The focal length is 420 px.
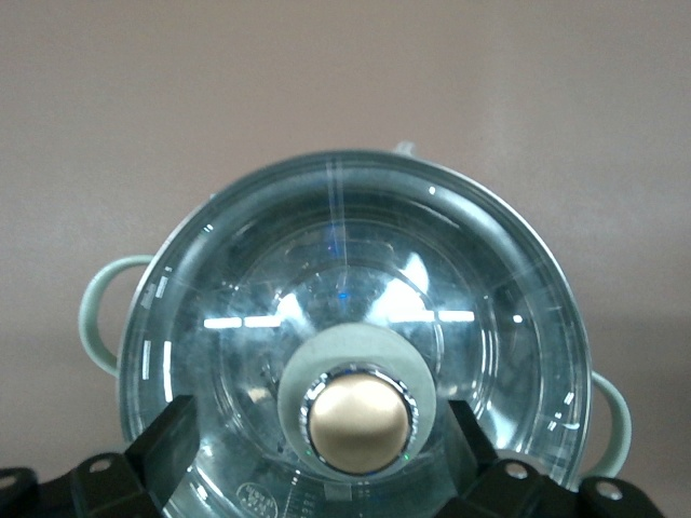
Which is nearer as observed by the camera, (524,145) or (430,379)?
(430,379)

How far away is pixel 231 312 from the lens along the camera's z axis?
0.211m

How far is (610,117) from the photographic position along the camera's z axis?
35.4cm

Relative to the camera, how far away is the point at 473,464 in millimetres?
117

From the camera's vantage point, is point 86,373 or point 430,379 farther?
point 86,373

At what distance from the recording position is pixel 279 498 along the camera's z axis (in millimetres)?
200

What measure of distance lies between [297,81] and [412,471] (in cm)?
30.7

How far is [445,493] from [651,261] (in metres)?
0.281

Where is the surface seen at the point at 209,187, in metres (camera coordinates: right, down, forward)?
(-0.117, -0.064, 0.351)

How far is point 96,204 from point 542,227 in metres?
0.376

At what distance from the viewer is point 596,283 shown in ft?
1.136

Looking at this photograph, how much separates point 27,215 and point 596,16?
0.515 metres

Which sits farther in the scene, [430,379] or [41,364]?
[41,364]

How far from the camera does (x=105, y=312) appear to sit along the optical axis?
13.67 inches

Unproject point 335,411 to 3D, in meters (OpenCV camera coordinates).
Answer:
(-0.005, 0.051, 0.143)

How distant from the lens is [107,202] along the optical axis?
1.150 feet

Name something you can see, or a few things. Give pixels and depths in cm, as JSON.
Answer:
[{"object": "pot", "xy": [357, 356], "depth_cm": 15.5}]

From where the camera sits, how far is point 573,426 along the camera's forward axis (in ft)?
0.662
